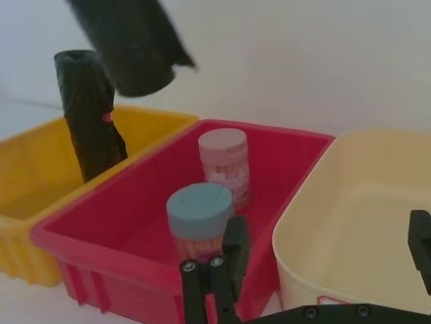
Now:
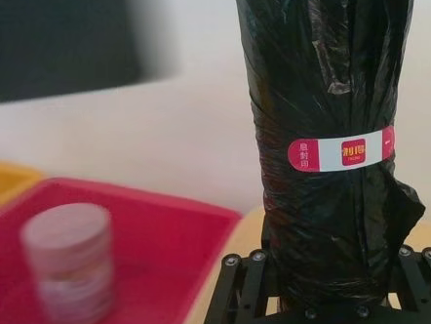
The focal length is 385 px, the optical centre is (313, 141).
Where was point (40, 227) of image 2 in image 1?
[205, 138]
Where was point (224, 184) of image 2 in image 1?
[323, 128]
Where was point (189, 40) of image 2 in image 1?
[292, 14]
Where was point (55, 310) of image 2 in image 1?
hidden
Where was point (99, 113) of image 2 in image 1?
[230, 78]
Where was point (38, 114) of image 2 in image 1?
[188, 83]
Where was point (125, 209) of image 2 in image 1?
[254, 137]
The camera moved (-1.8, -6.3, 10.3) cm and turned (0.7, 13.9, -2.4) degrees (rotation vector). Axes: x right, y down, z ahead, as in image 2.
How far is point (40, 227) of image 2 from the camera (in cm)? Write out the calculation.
Same point in image 1: (205, 138)
Lens distortion: small
Without the rotation = (205, 138) rotated by (-0.7, -13.9, 2.4) degrees = (95, 136)
Parallax in y = 136 - 227 = -91 px
Pixels from centre = 136 - 141 = -5 px
Depth = (focal length * move down - pixels from centre * move ahead) / parallax = (385 * (-6.3) - (-5) * 10.3) / (-91) = (-2425.5 - (-51.5)) / (-91) = -2374 / (-91) = 26.1 cm
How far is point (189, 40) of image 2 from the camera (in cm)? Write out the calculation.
Same point in image 1: (292, 14)
Lens distortion: small
Without the rotation = (292, 14) rotated by (-0.7, -13.9, 2.4) degrees = (201, 11)
Parallax in y = 11 - 40 = -29 px
Pixels from centre = 11 - 141 = -130 px
Depth = (focal length * move down - pixels from centre * move ahead) / parallax = (385 * (-6.3) - (-130) * 10.3) / (-29) = (-2425.5 - (-1339)) / (-29) = -1086.5 / (-29) = 37.5 cm
